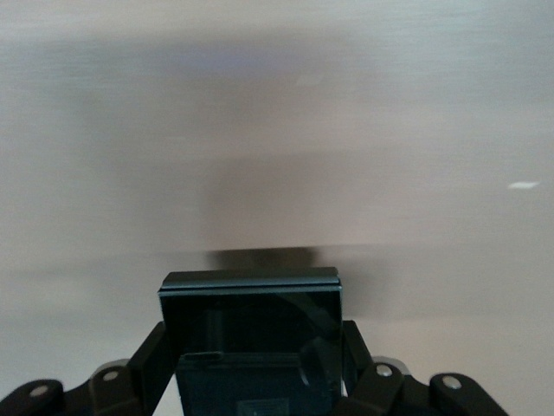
The direct distance between the phone at (x=251, y=334) and the point at (x=366, y=63) works out to eleven centimetres.
From the viewpoint of this photo, the phone at (x=251, y=334) is thirteen centimetres away.
The picture puts the point at (x=366, y=63) at a depth of twelve centimetres.
Behind the point at (x=400, y=38), at a greater camera distance, sits the point at (x=358, y=283), by five centimetres.
Seen from the camera, the point at (x=212, y=293) lies at a depth of thirteen centimetres.
